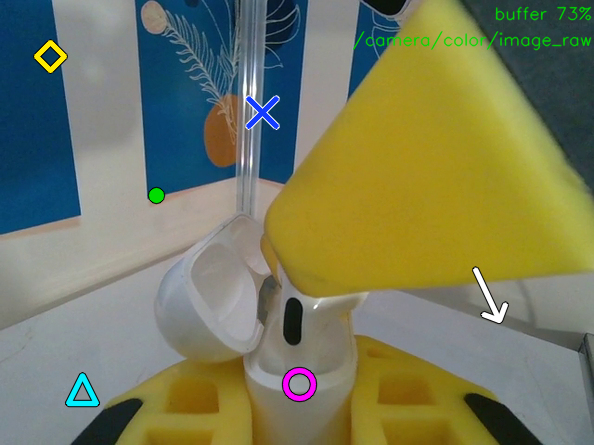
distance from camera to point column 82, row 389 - 0.418 meters.
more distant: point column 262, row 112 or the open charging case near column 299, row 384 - Point column 262, row 112.
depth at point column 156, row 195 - 0.701 meters.
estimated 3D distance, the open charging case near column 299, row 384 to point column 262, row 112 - 0.840 meters.
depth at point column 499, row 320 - 0.680 meters.
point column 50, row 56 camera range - 0.493 meters.
